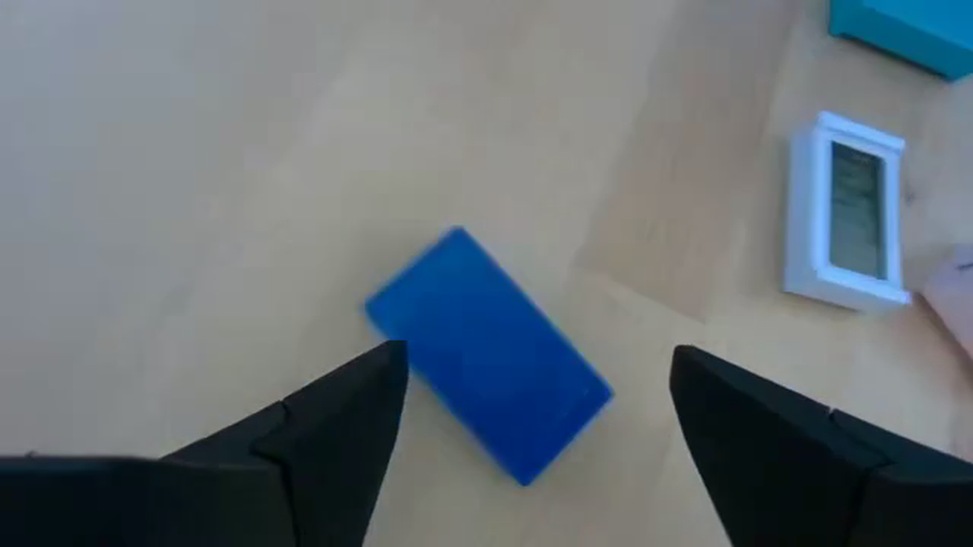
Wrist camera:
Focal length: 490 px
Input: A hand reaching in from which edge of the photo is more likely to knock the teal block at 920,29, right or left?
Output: right
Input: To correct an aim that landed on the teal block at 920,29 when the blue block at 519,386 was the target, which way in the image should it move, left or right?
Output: left
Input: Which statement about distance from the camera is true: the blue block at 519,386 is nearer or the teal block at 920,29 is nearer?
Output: the blue block is nearer
